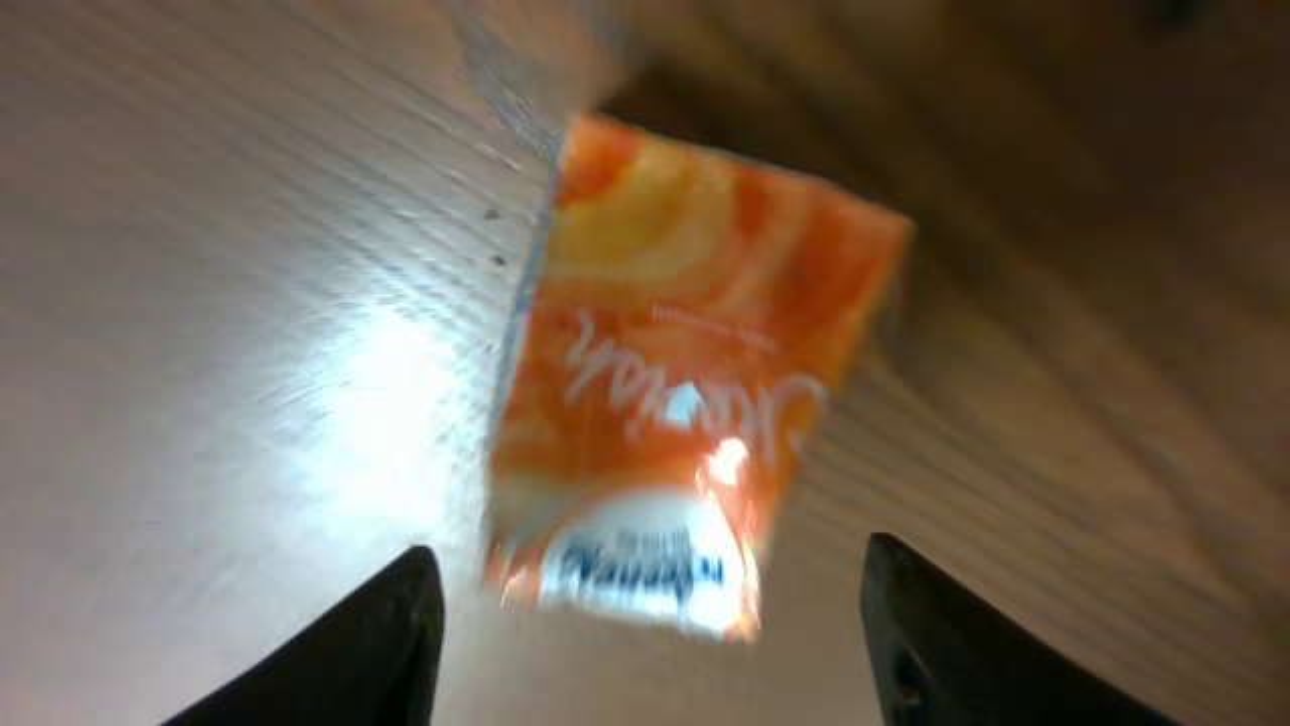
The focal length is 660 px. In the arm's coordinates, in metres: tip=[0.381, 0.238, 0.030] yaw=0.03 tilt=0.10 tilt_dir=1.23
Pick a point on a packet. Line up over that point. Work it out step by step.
Packet: pixel (700, 295)
Spot straight below the gripper: (636, 576)
Offset right in the picture ≈ 0.009 m
Offset up in the picture ≈ 0.042 m
Picture right, in the arm's axes = (cos(yaw), sin(yaw)) = (cos(0.03), sin(0.03)) = (1.000, 0.030)
Picture up, in the arm's axes = (-sin(yaw), cos(yaw)) = (-0.030, 1.000)
Move = offset right × picture right + offset up × picture up = 0.009 × (1.000, 0.030) + 0.042 × (-0.030, 1.000) = (0.008, 0.042) m
New position = tip + move = (0.381, 0.238) + (0.008, 0.042) = (0.389, 0.280) m
Distance to move = √(0.008² + 0.042²) = 0.043 m
Lined up before the move (within 0.02 m)? 0.043 ≥ 0.02, so no
